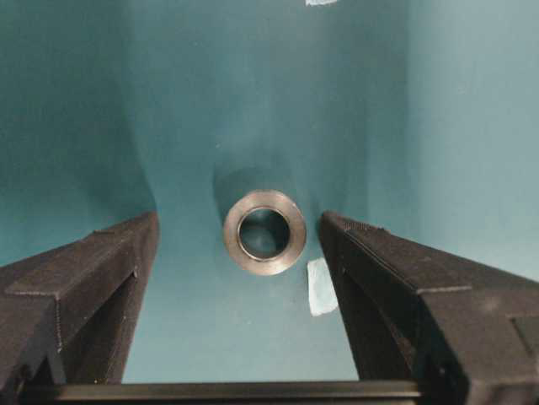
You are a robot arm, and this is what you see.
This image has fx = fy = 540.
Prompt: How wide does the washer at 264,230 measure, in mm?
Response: Roughly 25 mm.

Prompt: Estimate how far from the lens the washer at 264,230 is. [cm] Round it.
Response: Somewhere near 17 cm.

